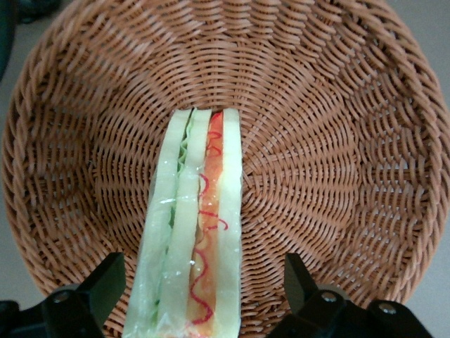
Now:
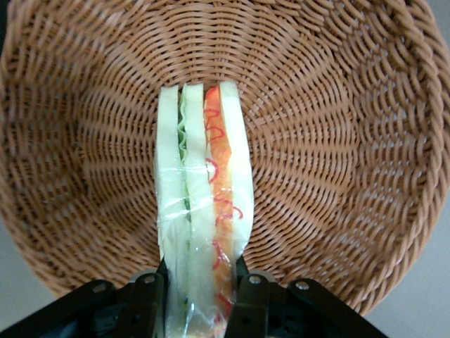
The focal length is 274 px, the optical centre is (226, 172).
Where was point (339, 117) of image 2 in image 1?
[345, 159]
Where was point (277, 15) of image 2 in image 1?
[296, 60]
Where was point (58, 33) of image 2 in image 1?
[88, 59]
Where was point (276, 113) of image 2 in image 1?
[288, 152]
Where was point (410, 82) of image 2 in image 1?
[413, 138]
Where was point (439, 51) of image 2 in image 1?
[441, 115]
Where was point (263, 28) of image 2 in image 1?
[282, 71]
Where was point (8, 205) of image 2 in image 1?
[22, 222]
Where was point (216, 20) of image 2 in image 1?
[238, 59]
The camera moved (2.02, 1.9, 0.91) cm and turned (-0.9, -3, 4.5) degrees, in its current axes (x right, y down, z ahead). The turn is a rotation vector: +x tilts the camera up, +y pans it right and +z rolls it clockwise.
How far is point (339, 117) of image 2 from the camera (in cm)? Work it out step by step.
Same point in image 1: (345, 159)
Lens distortion: small
Without the rotation = (345, 159) rotated by (0.9, 3, -4.5) degrees = (361, 144)
Disparity in y = 144 - 117 = 27 px
Pixels from centre = 144 - 172 = -28 px
Depth = (focal length * move down - pixels from centre * move ahead) / disparity = (274 * 1.9 - (-28) * 0.91) / 27 = (520.6 - (-25.48)) / 27 = 546.08 / 27 = 20.2 cm
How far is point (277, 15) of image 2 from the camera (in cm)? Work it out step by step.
Same point in image 1: (296, 60)
Lens distortion: small
Without the rotation = (296, 60) rotated by (0.9, 3, -4.5) degrees = (303, 47)
Disparity in y = 47 - 15 = 32 px
Pixels from centre = 47 - 172 = -125 px
Depth = (focal length * move down - pixels from centre * move ahead) / disparity = (274 * 1.9 - (-125) * 0.91) / 32 = (520.6 - (-113.75)) / 32 = 634.35 / 32 = 19.8 cm
